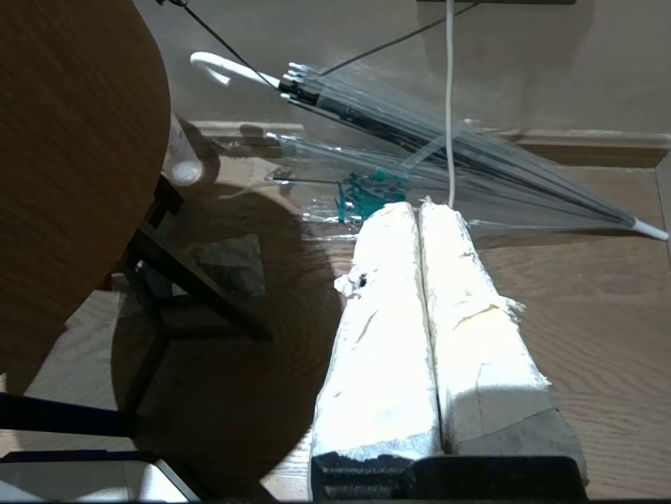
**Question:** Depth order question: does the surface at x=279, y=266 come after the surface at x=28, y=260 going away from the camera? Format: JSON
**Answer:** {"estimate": true}

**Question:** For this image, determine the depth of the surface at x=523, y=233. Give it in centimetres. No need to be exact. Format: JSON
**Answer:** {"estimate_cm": 77}

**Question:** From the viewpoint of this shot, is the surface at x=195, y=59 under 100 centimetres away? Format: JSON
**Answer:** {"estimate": true}

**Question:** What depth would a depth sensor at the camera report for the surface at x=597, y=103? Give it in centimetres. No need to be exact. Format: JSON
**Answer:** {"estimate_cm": 68}

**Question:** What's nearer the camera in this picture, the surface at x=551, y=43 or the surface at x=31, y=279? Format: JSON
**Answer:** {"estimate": "surface at x=31, y=279"}

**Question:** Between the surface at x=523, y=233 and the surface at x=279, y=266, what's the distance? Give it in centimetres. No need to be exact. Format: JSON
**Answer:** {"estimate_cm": 40}

